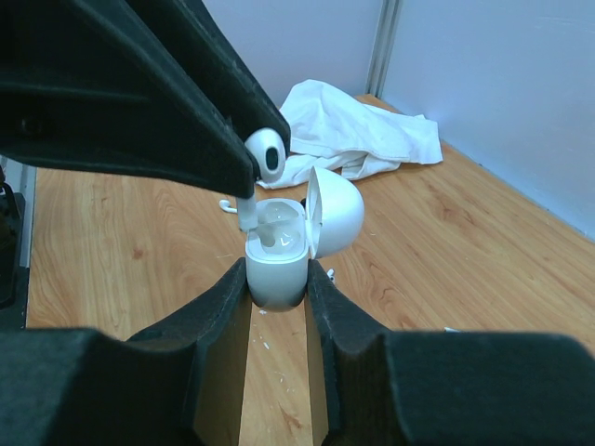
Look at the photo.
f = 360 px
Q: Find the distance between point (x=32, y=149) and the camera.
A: That's 10.9 cm.
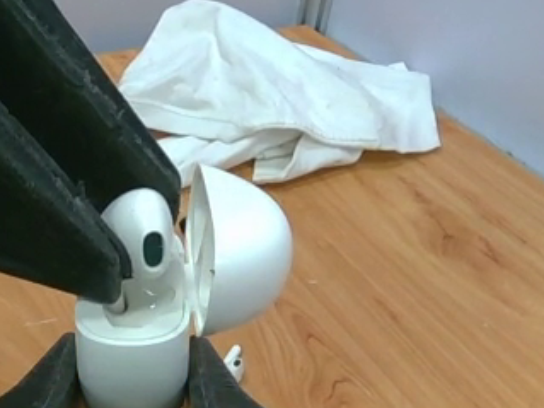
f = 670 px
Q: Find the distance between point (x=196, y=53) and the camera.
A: That's 66.8 cm.
